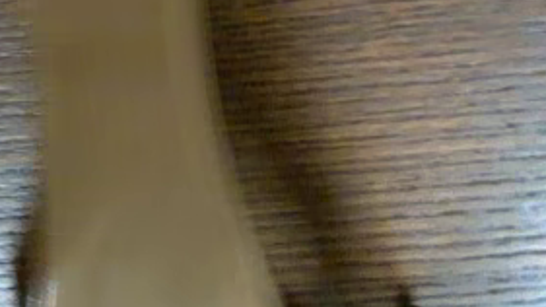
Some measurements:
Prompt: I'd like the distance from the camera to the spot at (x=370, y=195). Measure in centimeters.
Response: 9.1 centimeters.

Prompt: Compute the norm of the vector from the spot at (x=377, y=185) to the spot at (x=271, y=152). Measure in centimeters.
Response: 1.6 centimeters.

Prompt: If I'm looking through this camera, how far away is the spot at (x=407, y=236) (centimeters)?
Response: 9.4 centimeters.

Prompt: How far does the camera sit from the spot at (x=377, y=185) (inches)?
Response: 3.6 inches.

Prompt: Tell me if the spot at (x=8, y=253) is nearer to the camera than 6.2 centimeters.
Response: No.

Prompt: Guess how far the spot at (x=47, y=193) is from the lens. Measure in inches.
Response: 3.4 inches.

